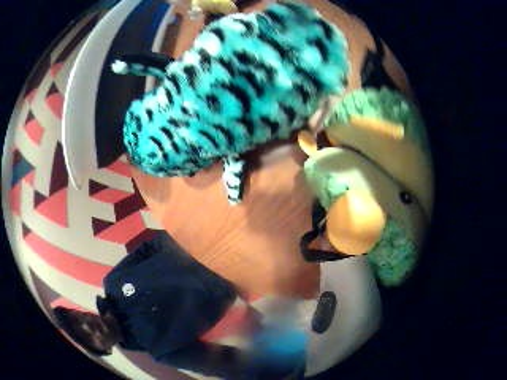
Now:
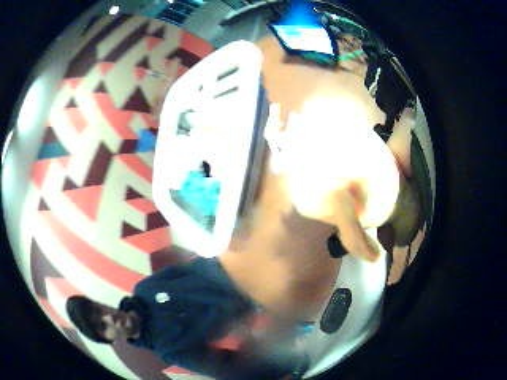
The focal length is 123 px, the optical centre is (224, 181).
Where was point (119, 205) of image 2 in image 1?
[86, 202]
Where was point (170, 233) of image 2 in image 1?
[141, 218]
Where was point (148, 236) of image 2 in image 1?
[119, 227]
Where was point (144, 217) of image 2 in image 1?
[112, 208]
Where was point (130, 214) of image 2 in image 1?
[98, 209]
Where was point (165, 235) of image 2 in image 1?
[137, 221]
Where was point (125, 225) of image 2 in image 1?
[96, 222]
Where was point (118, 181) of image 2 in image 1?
[80, 178]
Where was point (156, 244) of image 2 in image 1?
[129, 233]
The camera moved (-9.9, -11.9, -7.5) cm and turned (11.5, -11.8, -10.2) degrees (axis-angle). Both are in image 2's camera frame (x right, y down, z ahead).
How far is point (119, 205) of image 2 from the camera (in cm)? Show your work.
Match in image 1: (86, 202)
Lens distortion: too large to triangulate
Estimated depth ≈ 118.1 cm
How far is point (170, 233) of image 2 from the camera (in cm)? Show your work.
Match in image 1: (141, 218)
Lens distortion: too large to triangulate
Estimated depth ≈ 133.0 cm
